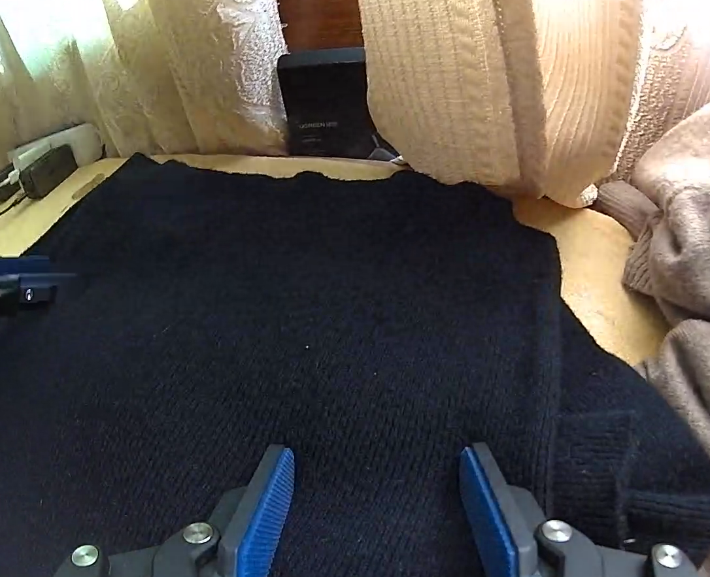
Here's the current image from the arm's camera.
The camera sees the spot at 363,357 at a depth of 0.130 m.
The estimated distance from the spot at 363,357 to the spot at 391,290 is 0.033 m.
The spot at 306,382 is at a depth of 0.124 m.
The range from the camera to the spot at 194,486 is 0.100 m.
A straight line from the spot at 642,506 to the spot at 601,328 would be 0.104 m long.
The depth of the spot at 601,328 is 0.162 m.
